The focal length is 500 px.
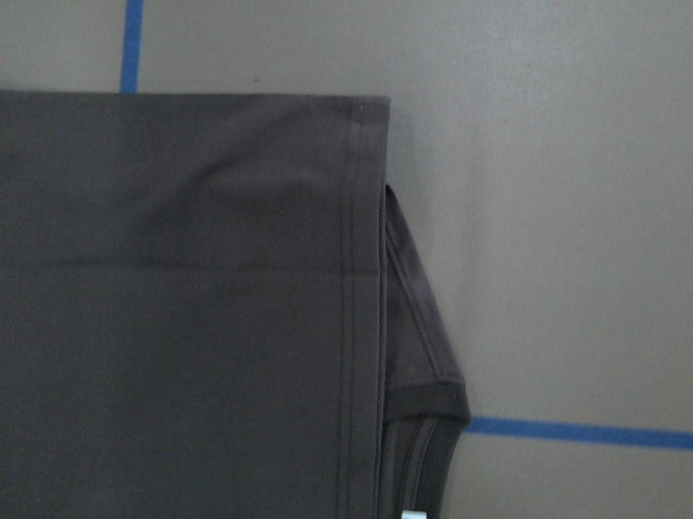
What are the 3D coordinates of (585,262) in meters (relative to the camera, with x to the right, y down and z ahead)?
(0.128, 0.002, 0.270)

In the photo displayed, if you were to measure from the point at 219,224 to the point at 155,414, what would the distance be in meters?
0.112

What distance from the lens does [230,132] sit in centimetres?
28.0

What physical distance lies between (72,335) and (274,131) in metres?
0.162

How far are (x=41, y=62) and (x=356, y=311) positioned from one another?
230 mm

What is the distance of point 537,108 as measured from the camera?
273 millimetres

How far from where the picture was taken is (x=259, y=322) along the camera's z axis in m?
0.276

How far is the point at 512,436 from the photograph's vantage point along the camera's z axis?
0.270 metres

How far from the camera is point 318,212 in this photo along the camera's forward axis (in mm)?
274

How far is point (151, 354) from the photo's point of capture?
0.280 metres

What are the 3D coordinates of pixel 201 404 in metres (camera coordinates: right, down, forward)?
(-0.081, 0.082, 0.277)

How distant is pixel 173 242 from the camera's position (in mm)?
280

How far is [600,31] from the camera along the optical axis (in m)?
0.272

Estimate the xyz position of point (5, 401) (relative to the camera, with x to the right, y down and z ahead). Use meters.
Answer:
(-0.195, 0.082, 0.284)

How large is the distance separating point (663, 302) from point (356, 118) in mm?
192

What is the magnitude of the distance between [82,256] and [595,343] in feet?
0.940

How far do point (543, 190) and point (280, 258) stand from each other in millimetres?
148

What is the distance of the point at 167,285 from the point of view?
0.280 meters
